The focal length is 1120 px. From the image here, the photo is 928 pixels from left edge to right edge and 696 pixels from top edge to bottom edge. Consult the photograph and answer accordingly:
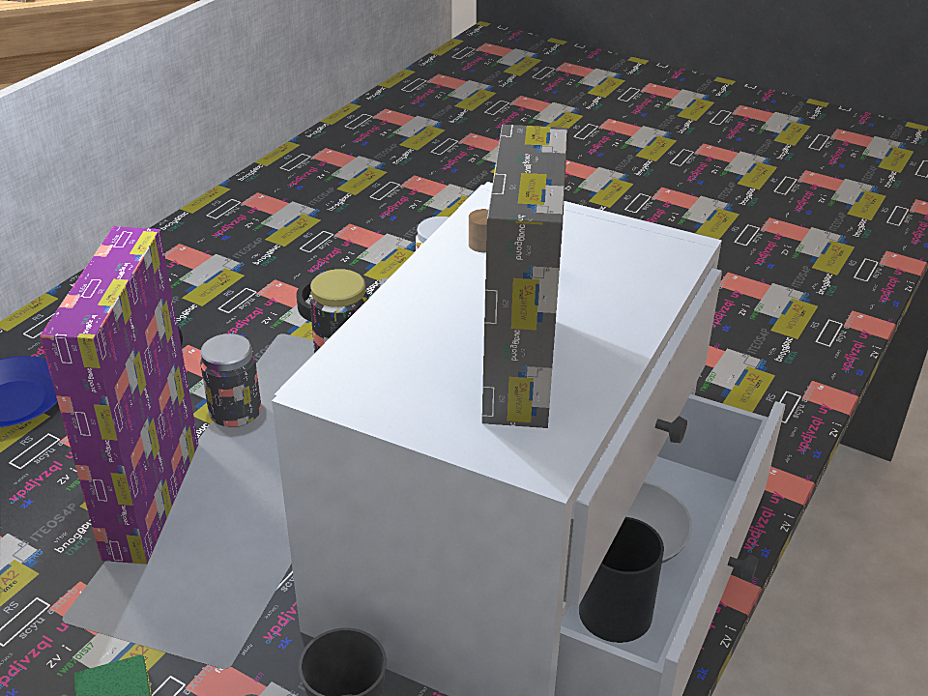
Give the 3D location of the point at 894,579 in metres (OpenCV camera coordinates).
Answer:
(0.908, 0.488, 2.372)

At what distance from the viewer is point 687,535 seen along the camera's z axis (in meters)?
1.260

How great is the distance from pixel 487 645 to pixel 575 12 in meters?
1.749

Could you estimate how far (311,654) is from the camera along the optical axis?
1098mm

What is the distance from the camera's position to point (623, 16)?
2422mm

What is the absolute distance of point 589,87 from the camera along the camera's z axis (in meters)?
2.333

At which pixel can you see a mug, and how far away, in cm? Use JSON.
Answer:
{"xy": [623, 594], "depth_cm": 113.8}

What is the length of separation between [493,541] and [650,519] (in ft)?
1.257

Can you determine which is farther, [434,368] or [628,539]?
[628,539]

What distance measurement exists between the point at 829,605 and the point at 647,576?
1349 millimetres

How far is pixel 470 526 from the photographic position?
0.991 m

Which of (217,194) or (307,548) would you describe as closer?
(307,548)

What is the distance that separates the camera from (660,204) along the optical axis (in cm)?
195.4

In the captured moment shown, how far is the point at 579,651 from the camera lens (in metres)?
1.065

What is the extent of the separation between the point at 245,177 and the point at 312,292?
0.591 metres

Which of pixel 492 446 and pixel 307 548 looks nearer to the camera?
pixel 492 446

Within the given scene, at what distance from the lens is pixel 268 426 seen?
1.482 meters

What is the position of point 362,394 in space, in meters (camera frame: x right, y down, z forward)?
(-0.093, 0.043, 1.028)
